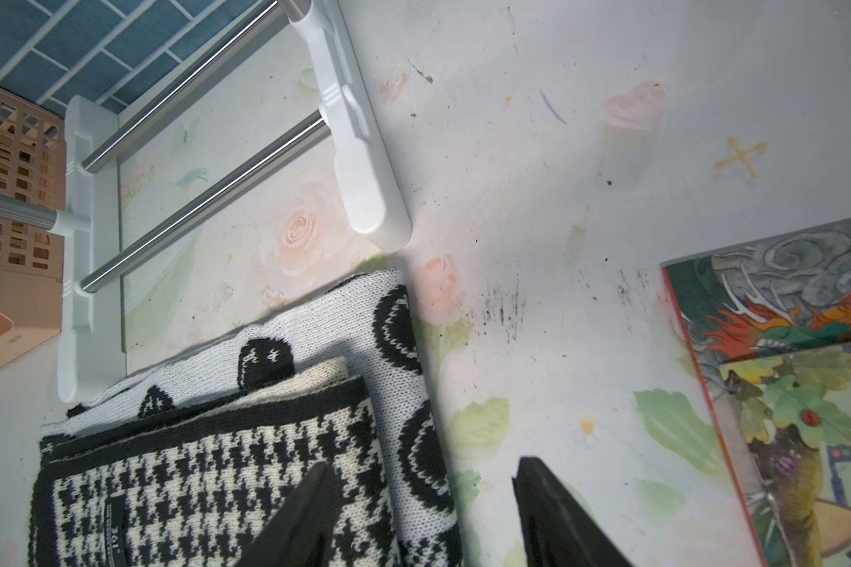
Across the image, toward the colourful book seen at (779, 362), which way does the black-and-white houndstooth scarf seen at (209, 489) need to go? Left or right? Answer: right
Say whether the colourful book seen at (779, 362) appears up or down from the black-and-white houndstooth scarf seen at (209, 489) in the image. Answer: up
